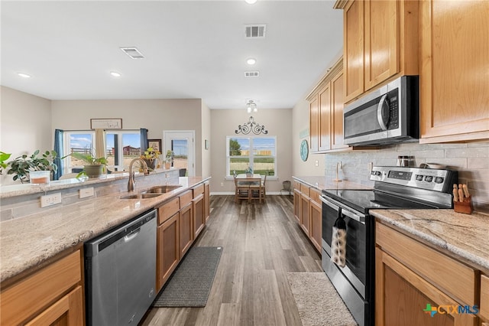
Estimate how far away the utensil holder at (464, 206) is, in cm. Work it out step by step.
Endpoints: (453, 206), (472, 206)
True size ≈ 11.1 cm
Size in pixels = 472 - 453 = 19 px
Focal length ≈ 210 px
Distance = focal length × true size / size in pixels = 210 × 11.1 / 19 = 122.7 cm
